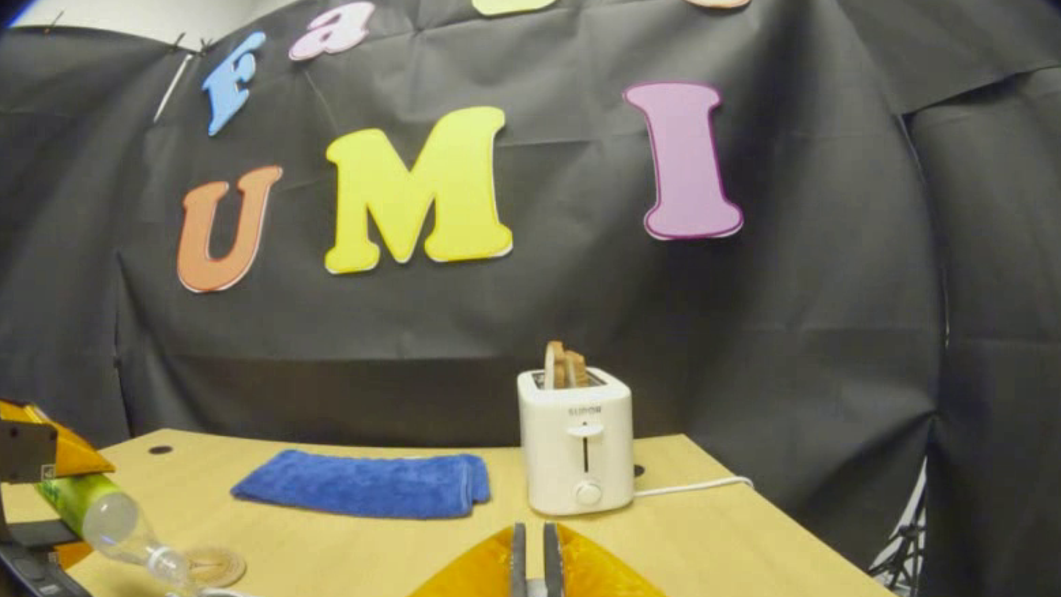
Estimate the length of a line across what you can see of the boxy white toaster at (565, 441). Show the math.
Actual span ≈ 12.9 cm
Edge pixels: (521, 445), (633, 435)
Apparent span = sqrt((633 - 521)^2 + (445 - 435)^2) = 112 px
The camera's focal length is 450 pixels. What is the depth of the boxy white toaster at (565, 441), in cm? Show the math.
Depth = focal length * actual span / apparent span = 450 * 12.9 / 112 = 51.8 cm
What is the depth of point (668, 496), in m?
0.527
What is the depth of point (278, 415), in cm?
84.5
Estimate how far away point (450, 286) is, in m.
0.746
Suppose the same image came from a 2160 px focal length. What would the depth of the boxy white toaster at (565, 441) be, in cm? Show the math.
Depth = focal length * actual span / apparent span = 2160 * 12.9 / 112 = 248.8 cm
